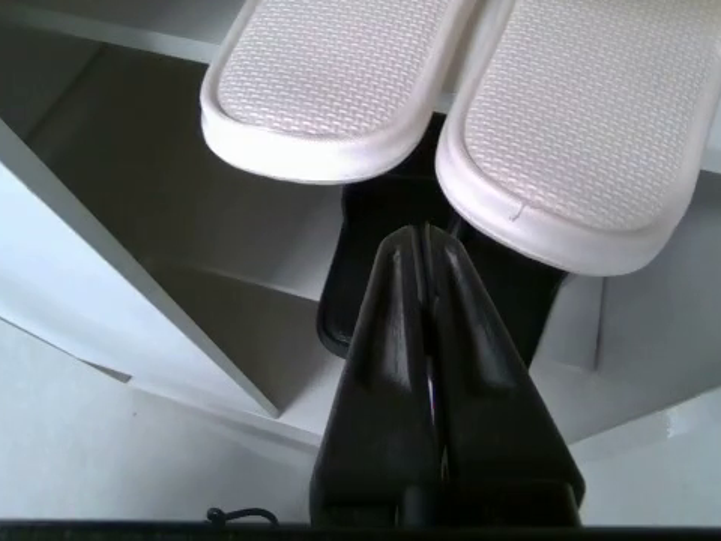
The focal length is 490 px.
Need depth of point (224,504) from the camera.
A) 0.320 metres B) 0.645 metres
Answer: B)
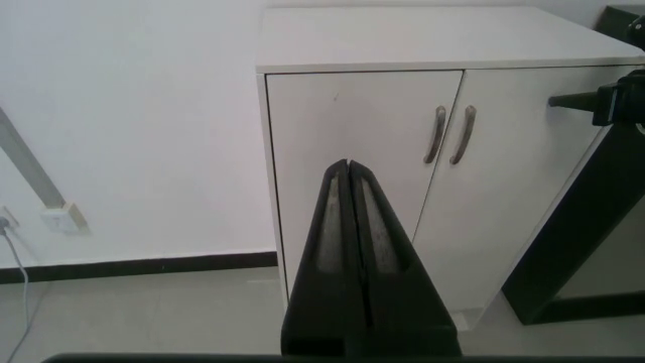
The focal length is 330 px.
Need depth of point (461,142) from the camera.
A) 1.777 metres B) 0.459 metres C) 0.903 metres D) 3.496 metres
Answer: B)
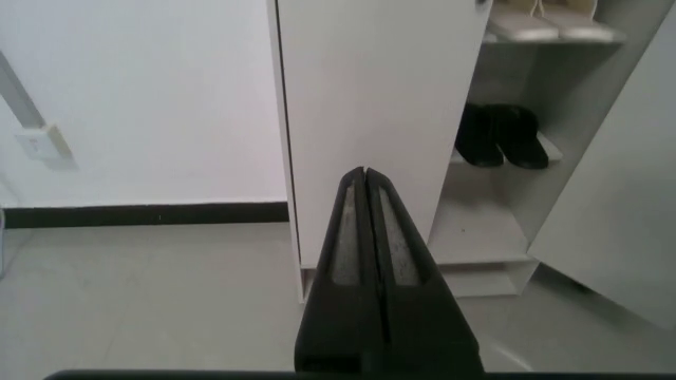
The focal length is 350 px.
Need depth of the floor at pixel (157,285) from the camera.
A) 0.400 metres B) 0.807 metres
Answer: B)
